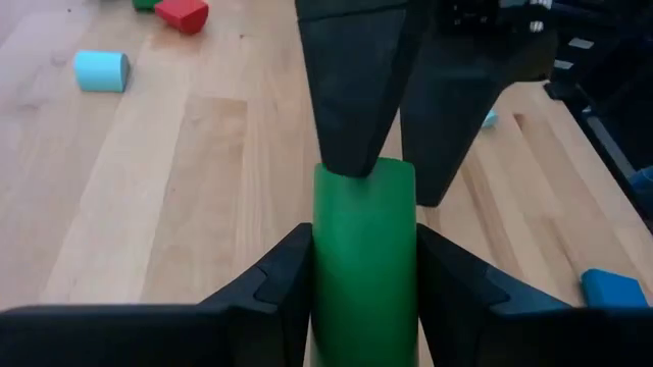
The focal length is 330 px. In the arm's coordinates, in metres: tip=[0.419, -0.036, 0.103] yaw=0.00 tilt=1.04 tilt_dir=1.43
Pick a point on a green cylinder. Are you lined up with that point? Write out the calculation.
Green cylinder: pixel (364, 254)
Spot straight below the gripper: (359, 244)
Offset right in the picture ~ -0.007 m
Offset up in the picture ~ -0.015 m
Picture right, in the arm's axes = (cos(yaw), sin(yaw)) = (cos(0.00), sin(0.00)) = (1.000, 0.000)
Picture up, in the arm's axes = (-sin(yaw), cos(yaw)) = (0.000, 1.000)
Move = offset right * picture right + offset up * picture up = -0.007 * (1.000, 0.000) + (-0.015) * (0.000, 1.000) = (-0.007, -0.015) m
Target = tip + move = (0.419, -0.036) + (-0.007, -0.015) = (0.412, -0.051) m
Length of the move = sqrt((-0.007)**2 + (-0.015)**2) = 0.017 m
Lined up (within 0.02 m)? 0.017 < 0.02, so yes
